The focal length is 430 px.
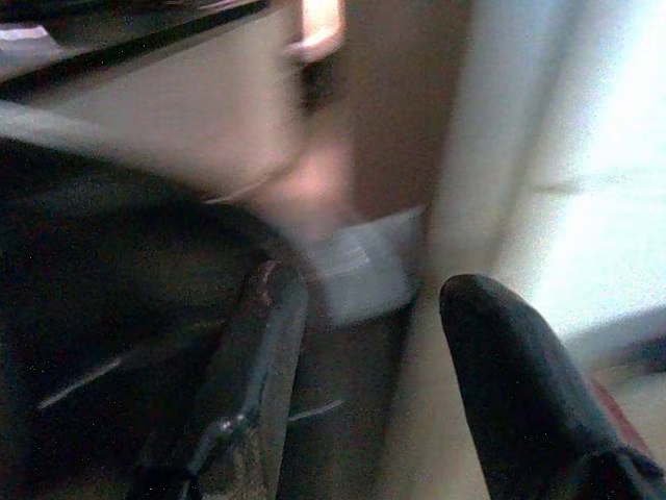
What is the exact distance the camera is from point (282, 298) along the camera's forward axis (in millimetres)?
79

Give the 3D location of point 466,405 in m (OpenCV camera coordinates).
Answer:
(0.026, 0.031, 0.085)

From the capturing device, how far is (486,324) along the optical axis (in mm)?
79

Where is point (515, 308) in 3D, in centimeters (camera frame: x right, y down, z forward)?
(3.2, 1.0, 7.6)

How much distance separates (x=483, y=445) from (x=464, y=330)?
0.074 feet

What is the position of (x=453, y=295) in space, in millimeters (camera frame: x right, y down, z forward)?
(27, 10, 96)

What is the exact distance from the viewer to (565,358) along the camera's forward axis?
0.066m

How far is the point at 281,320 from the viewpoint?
75mm

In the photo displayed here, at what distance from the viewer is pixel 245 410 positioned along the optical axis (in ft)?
0.202

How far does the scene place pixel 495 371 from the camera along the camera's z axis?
7.4cm

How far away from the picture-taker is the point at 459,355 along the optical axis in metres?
0.091

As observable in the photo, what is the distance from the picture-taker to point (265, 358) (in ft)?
0.217

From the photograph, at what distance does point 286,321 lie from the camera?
78 millimetres
